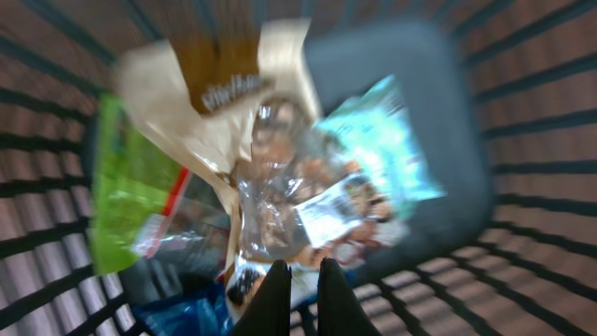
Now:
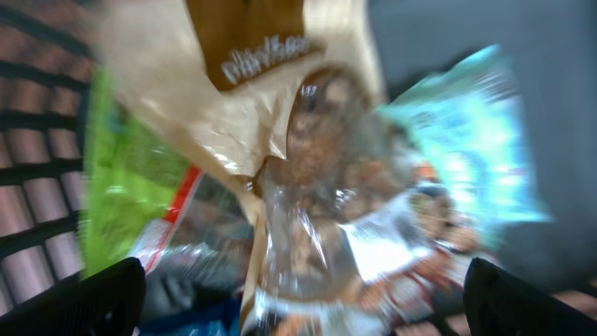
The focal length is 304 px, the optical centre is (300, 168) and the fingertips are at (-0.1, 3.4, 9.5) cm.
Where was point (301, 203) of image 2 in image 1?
[264, 192]
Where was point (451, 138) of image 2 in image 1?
[368, 142]
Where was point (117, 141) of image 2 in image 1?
[118, 158]
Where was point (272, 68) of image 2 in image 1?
[238, 97]
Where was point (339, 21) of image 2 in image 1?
[284, 61]
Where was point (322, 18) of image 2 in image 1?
[271, 60]
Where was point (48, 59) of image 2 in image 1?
[66, 96]
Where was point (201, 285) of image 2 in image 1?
[189, 269]
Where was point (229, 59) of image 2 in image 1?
[206, 91]
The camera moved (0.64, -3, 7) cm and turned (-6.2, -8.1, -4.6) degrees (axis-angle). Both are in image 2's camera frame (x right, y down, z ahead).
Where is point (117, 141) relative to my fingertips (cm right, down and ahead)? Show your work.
Same point in image 1: (118, 158)
Lens distortion: small
Corrected for the turn = (118, 158) rotated by (6.2, 8.1, 4.6) degrees = (173, 115)
Disparity in x = 173 − 117 = 56 px
Pixels from centre = 173 − 300 = -127 px
Depth = (focal length × move right − pixels from centre × move ahead) ÷ disparity = (304 × 0.64 − (-127) × 7) ÷ 56 = (194.56 − (-889)) ÷ 56 = 1083.56 ÷ 56 = 19.3 cm
Right of the camera ≈ -11.8 cm
Down from the camera ≈ -1.7 cm
Offset = (right, down, depth) − fingertips = (-11.8, -1.7, 19.3) − (-0.1, 3.4, 9.5) = (-11.7, -5.1, 9.8) cm
Would the fingertips close on that exact spot? no
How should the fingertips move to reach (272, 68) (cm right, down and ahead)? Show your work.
Same point in image 1: (238, 97)
Lens distortion: small
Corrected for the turn = (238, 97) rotated by (6.2, 8.1, 4.6) degrees = (288, 60)
Disparity in x = 288 − 272 = 16 px
Pixels from centre = 288 − 300 = -12 px
Depth = (focal length × move right − pixels from centre × move ahead) ÷ disparity = (304 × 0.64 − (-12) × 7) ÷ 16 = (194.56 − (-84)) ÷ 16 = 278.56 ÷ 16 = 17.4 cm
Right of the camera = (x − centre x) × depth ÷ focal length = (272 − 300) × 17.4 ÷ 304 = -1.6 cm
Down from the camera = (y − centre y) × depth ÷ focal length = (68 − 168) × 17.4 ÷ 304 = -5.7 cm
Offset = (right, down, depth) − fingertips = (-1.6, -5.7, 17.4) − (-0.1, 3.4, 9.5) = (-1.5, -9.1, 7.9) cm
Would the fingertips close on that exact spot? no
